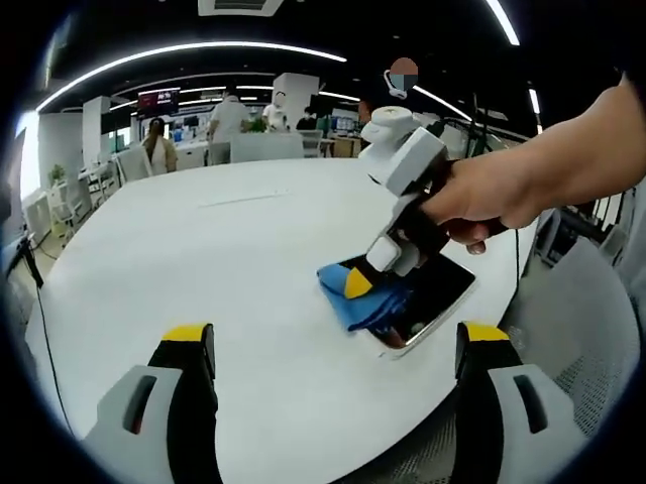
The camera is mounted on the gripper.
[request] Tell me how far into the scene the surface at column 235, row 71 sits, measured from the camera. Give it in millimeters. Answer in JSON.
[reply] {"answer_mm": 4213}
[request] the depth at the surface at column 508, row 170? Give it in millimeters. Answer in JSON.
[reply] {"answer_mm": 115}
[request] Does the camera see the surface at column 391, row 395 from a shorter distance than the surface at column 348, row 420? Answer in JSON.
[reply] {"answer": false}
[request] the surface at column 183, row 259 or the surface at column 415, row 367 nearer to camera
Answer in JSON.
[reply] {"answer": "surface at column 415, row 367"}
[request] Depth estimate for the surface at column 334, row 223, please. Give it in millimeters. Answer in JSON.
[reply] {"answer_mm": 469}
[request] how far the surface at column 235, row 71 from the surface at column 334, row 223
Give it in millimeters. Answer in JSON.
[reply] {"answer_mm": 6623}
